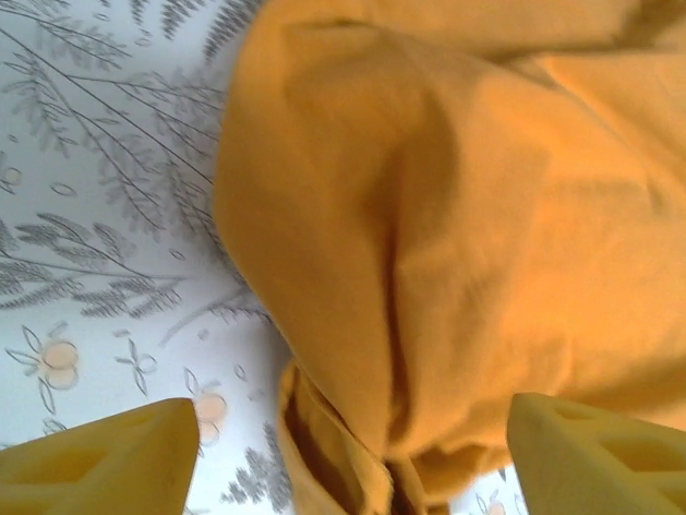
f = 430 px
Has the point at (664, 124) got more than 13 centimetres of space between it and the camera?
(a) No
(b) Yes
b
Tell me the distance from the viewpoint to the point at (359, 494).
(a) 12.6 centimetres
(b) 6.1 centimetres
a
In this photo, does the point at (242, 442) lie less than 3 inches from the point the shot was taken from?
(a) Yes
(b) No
b
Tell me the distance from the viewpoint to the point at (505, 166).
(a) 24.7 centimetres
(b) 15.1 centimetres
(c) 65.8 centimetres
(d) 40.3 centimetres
b
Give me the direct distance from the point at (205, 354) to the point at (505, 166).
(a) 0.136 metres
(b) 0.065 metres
a
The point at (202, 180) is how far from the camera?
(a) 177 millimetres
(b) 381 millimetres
a
